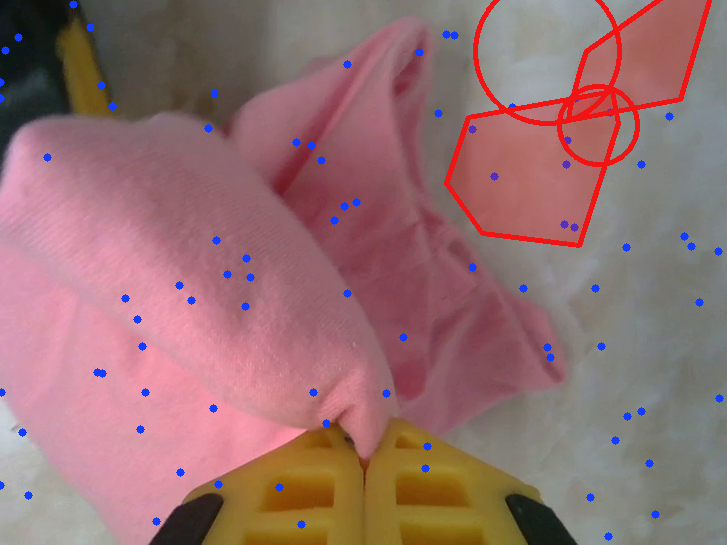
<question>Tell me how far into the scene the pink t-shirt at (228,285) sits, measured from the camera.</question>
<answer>0.071 m</answer>
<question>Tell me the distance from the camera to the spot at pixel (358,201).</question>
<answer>0.183 m</answer>
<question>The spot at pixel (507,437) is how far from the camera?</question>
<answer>0.231 m</answer>
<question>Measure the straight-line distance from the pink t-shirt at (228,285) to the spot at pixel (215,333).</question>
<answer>0.008 m</answer>
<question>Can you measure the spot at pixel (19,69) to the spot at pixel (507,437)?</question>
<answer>0.239 m</answer>
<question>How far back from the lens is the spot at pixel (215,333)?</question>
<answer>0.070 m</answer>
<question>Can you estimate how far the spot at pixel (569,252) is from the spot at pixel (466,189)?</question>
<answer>0.062 m</answer>
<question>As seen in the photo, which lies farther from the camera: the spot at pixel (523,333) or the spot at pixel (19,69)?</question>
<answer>The spot at pixel (523,333)</answer>
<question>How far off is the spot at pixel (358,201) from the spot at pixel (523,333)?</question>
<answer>0.100 m</answer>
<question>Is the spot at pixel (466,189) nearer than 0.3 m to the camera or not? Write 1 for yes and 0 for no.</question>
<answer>1</answer>
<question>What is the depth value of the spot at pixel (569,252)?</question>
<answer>0.217 m</answer>
